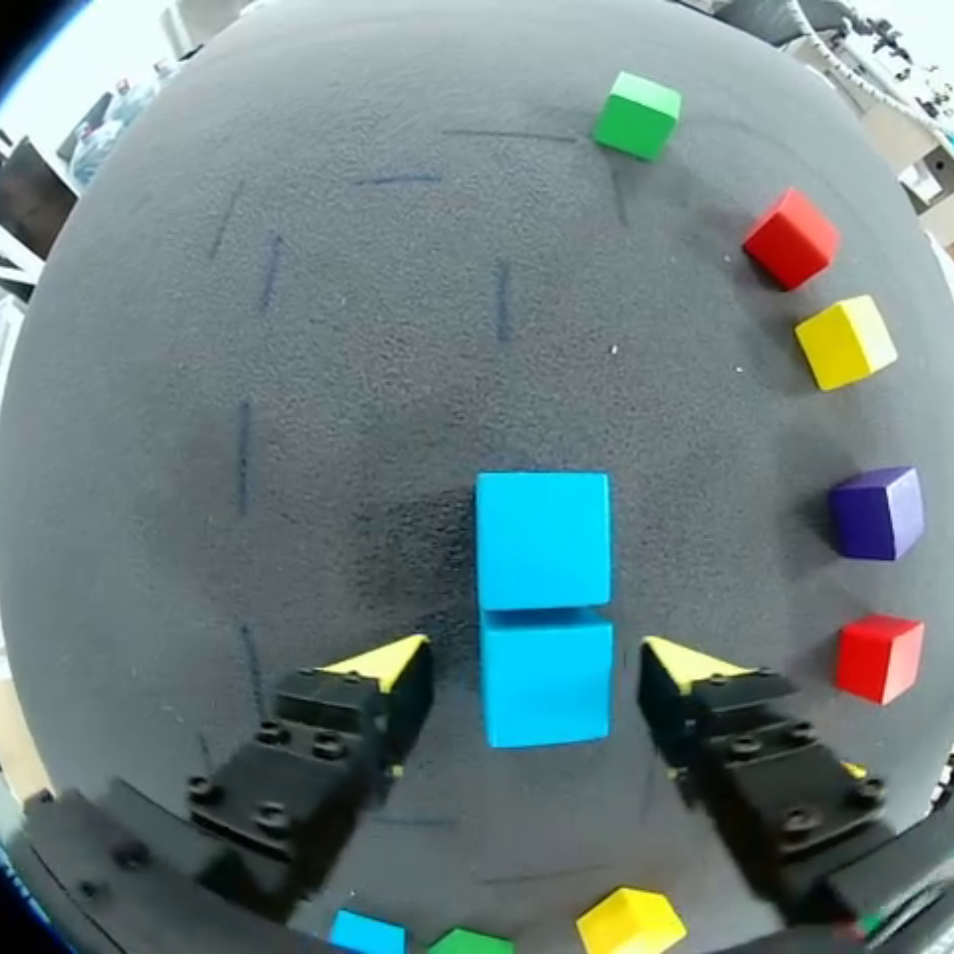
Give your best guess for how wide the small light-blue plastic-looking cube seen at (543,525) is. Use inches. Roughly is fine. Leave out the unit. 1
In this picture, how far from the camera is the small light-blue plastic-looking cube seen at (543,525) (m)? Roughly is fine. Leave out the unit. 0.09
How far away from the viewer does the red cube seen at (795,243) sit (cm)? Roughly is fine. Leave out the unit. 12
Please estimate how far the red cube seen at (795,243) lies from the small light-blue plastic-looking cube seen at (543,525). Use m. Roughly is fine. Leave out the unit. 0.15
